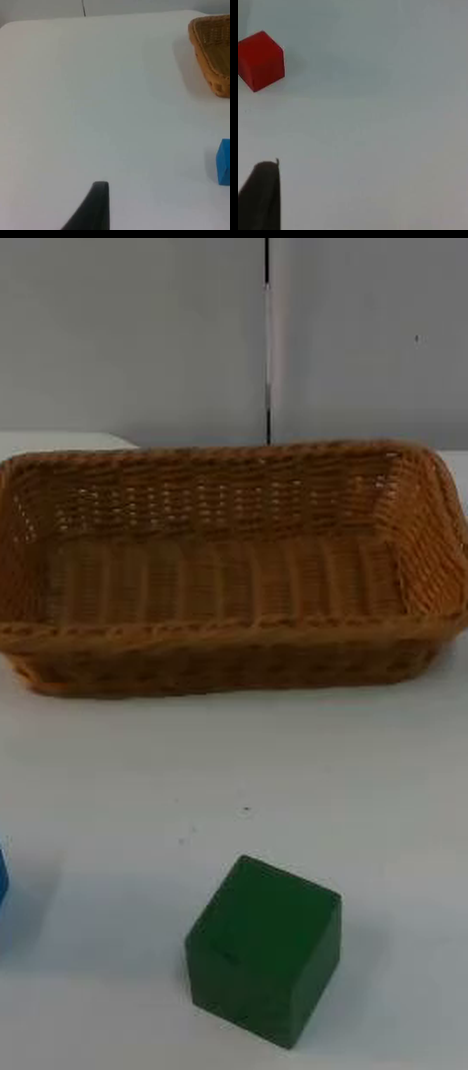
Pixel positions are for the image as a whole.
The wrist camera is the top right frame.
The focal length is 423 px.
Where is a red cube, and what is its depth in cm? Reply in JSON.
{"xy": [258, 60], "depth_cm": 52.0}
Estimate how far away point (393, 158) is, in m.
0.474
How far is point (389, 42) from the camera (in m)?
0.609
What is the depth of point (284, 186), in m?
0.453
